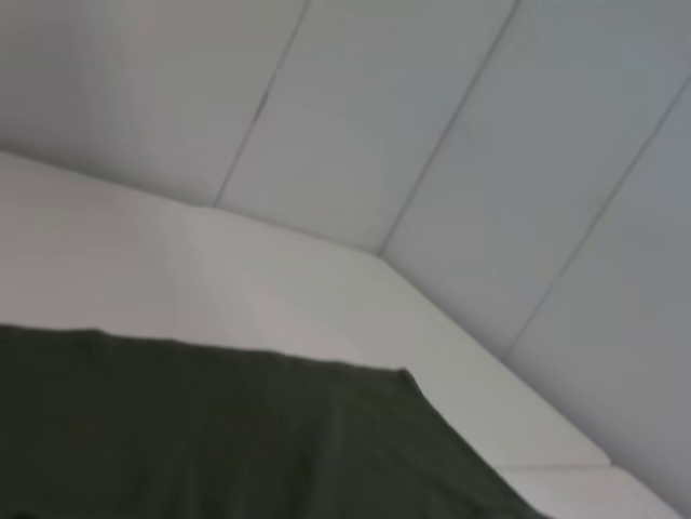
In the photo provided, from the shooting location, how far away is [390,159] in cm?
121.0

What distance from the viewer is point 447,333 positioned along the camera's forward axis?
3.500 feet

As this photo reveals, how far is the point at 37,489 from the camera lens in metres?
0.376

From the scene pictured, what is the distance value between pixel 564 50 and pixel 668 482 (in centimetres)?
69.0

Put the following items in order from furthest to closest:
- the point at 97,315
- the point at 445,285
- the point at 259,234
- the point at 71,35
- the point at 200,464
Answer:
the point at 445,285
the point at 259,234
the point at 71,35
the point at 97,315
the point at 200,464

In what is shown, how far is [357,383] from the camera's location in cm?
70.4

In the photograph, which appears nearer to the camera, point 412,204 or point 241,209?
point 241,209

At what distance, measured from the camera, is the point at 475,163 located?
3.932 feet

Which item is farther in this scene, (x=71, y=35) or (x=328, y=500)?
(x=71, y=35)

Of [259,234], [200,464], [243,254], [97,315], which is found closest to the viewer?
[200,464]

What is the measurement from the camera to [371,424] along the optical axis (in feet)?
2.098

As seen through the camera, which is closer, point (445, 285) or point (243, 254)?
point (243, 254)

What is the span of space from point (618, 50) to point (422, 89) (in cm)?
31.7

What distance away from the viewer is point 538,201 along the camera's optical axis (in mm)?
1106

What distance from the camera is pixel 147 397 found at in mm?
502

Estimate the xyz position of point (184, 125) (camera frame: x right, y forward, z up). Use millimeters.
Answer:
(-223, 954, 200)

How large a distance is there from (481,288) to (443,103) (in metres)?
0.347

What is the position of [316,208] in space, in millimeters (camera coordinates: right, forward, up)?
(-39, 1171, 100)

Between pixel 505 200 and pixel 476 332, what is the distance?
23.5cm

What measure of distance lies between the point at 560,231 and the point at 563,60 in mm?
291

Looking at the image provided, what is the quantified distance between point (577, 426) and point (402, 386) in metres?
0.386

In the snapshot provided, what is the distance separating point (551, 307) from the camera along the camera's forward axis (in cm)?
106.3

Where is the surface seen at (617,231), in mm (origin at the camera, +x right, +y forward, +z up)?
(423, 1008, 49)
